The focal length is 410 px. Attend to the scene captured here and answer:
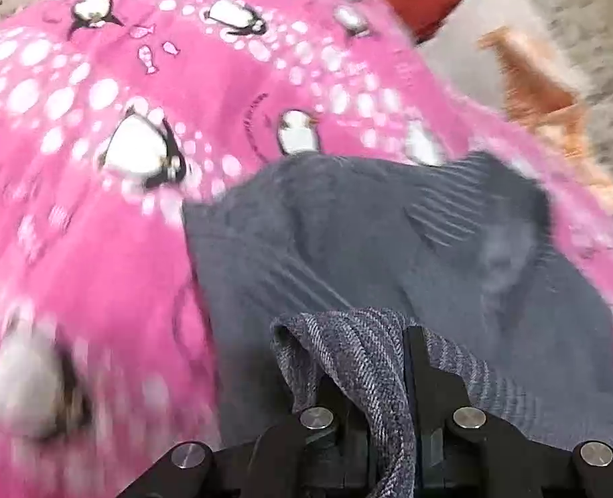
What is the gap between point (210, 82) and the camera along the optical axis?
0.816ft

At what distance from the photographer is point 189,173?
0.727ft

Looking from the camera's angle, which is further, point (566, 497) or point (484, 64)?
point (484, 64)

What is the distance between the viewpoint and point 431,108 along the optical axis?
1.107 feet

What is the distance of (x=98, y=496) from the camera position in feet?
0.434

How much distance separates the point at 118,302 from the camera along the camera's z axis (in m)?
0.176

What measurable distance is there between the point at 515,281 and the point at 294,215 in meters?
0.208

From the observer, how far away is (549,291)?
1.075ft

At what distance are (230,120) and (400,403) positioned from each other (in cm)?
21.1

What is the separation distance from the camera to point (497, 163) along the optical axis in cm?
31.6

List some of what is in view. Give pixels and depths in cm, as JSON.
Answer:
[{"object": "grey garment", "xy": [352, 231], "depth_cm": 24.1}, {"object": "pink blanket", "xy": [57, 177], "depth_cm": 18.0}]

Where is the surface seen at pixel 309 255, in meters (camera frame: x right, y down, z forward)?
(0.001, 0.004, 0.219)

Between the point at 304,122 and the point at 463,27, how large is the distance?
60.6 cm

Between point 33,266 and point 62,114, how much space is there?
87 mm

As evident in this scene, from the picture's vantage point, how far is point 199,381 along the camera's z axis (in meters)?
0.184

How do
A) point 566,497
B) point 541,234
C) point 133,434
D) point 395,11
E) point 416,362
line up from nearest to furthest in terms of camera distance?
point 566,497 → point 416,362 → point 133,434 → point 541,234 → point 395,11

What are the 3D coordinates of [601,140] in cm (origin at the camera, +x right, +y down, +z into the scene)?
(78.8, -30.0, 88.0)
